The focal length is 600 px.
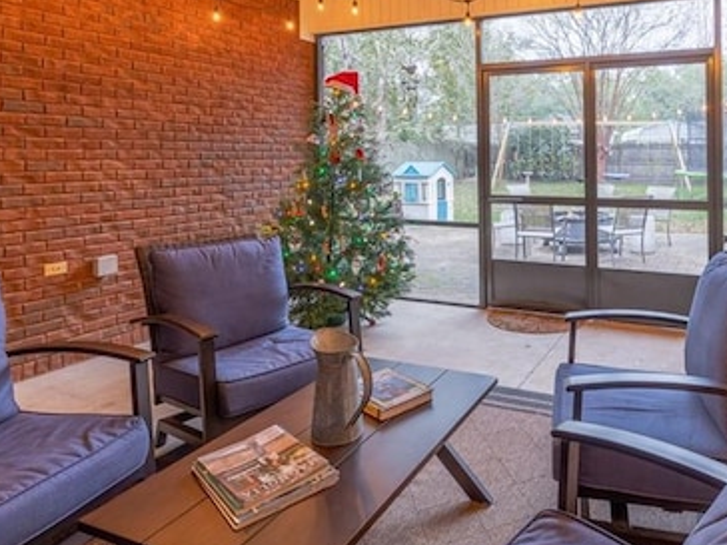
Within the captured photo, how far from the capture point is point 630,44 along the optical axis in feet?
13.9

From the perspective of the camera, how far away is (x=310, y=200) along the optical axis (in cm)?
461

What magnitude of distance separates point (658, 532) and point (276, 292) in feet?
7.07

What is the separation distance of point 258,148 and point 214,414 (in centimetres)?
310

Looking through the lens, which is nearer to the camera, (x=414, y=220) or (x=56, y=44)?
(x=56, y=44)

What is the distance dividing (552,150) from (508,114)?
0.50m

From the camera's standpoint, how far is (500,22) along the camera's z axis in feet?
15.6

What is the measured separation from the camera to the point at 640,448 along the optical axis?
1.44 meters

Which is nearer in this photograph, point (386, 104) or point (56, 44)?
point (56, 44)

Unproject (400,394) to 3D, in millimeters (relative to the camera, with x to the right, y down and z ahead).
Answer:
(140, 419, 2104)

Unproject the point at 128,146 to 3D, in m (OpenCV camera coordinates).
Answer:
(-1.56, -0.87, 4.30)

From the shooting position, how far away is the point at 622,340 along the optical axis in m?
4.04

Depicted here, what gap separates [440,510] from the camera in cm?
230

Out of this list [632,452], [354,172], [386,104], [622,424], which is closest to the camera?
[632,452]

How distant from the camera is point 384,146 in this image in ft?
17.7

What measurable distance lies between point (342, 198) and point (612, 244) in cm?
217

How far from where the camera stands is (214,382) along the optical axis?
2.64m

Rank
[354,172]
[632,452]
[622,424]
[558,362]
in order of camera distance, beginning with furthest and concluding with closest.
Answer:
[354,172] > [558,362] > [622,424] > [632,452]

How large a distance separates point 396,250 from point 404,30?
2.06 meters

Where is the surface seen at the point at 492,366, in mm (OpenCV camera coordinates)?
(834, 594, 3765)

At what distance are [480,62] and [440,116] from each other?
1.94ft

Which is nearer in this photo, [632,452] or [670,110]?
[632,452]

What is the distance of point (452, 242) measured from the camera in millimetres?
5317
